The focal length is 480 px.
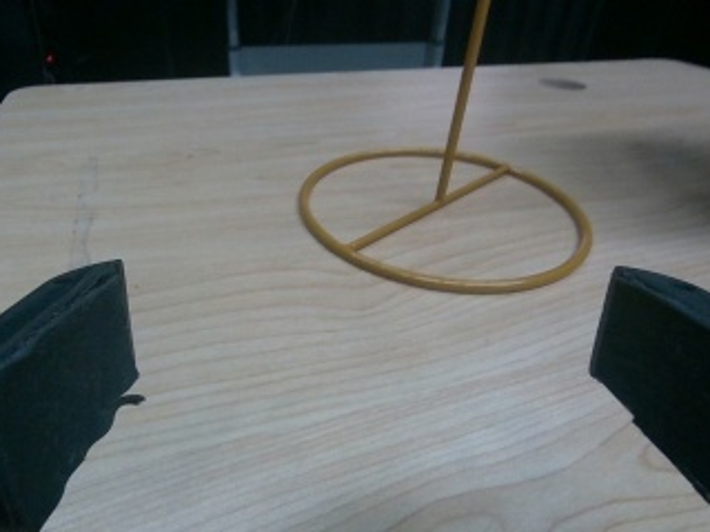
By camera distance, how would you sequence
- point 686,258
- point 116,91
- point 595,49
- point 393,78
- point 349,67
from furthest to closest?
point 349,67 > point 595,49 > point 393,78 > point 116,91 > point 686,258

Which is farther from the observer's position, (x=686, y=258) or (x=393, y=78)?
(x=393, y=78)

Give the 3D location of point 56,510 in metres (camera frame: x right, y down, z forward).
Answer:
(-0.080, 0.066, 0.122)

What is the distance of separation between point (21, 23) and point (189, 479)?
1.375 m

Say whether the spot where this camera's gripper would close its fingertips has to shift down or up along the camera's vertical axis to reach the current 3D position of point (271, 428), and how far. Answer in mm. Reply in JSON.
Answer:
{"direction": "down", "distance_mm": 44}

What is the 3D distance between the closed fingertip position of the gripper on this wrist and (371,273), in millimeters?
111

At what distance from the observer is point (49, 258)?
21.6 centimetres

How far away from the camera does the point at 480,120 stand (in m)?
0.421

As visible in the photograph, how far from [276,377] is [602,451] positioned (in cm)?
10.7

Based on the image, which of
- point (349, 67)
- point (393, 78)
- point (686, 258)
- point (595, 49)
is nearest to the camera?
point (686, 258)

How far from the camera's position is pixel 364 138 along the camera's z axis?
0.369 meters

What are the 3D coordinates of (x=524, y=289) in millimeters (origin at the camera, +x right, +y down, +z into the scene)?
(76, 11, 223)

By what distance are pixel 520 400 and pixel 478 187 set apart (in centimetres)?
16.9

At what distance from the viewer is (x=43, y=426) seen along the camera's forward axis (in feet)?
0.202

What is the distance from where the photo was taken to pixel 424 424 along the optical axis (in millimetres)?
158

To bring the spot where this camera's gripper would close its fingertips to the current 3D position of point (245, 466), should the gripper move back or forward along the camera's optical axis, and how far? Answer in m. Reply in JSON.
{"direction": "forward", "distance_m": 0.026}

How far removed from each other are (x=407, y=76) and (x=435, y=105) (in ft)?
0.357

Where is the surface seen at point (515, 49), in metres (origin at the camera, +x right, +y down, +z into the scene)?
(0.785, -1.063, 2.423)

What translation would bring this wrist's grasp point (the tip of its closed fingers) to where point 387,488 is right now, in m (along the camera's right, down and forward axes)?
(0.008, 0.056, 0.024)

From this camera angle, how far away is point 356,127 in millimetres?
390

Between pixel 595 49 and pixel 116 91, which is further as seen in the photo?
pixel 595 49

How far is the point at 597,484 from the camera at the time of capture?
146mm

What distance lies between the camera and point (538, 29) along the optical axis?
7.878 ft

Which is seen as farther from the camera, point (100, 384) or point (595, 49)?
point (595, 49)

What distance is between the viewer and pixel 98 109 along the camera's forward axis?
391mm

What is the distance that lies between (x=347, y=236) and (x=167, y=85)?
0.320 meters

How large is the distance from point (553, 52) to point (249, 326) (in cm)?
275.5
